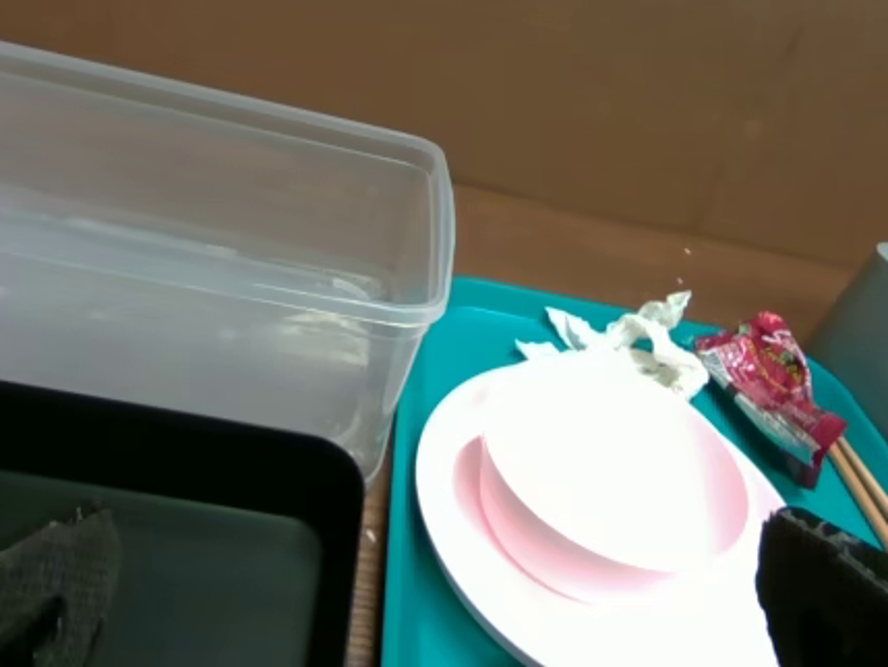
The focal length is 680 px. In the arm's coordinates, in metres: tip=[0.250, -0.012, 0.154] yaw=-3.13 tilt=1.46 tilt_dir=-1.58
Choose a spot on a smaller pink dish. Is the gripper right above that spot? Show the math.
Smaller pink dish: at (615, 500)
Spot straight below the gripper: below the image
Error right in the image: about 0.109 m
Error up in the image: about 0.134 m
Image right, in the arm's axes = (cos(yaw), sin(yaw)) = (cos(-3.13), sin(-3.13)) = (-1.000, -0.012)
Image up, in the arm's axes = (-sin(yaw), cos(yaw)) = (0.012, -1.000)
Move = error right * image right + error up * image up = 0.109 * (-1.000, -0.012) + 0.134 * (0.012, -1.000) = (-0.107, -0.135) m
Target = tip + move = (0.250, -0.012) + (-0.107, -0.135) = (0.143, -0.147) m
Length of the move = sqrt((-0.107)^2 + (-0.135)^2) = 0.172 m
Lined up (within 0.02 m)? 0.172 >= 0.02, so no
